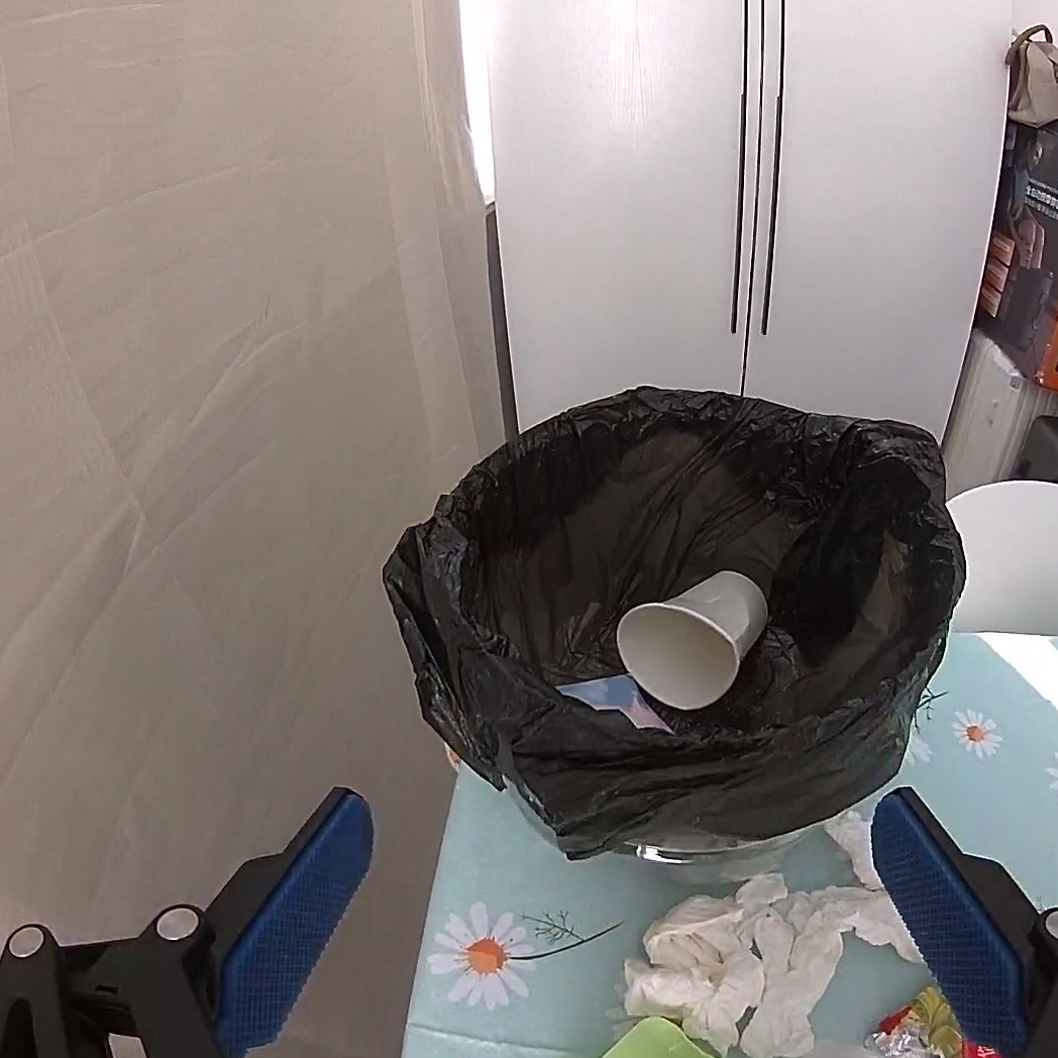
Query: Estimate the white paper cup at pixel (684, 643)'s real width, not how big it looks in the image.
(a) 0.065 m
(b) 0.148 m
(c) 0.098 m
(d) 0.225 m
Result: a
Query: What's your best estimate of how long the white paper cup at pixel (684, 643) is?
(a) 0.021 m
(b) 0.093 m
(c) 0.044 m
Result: b
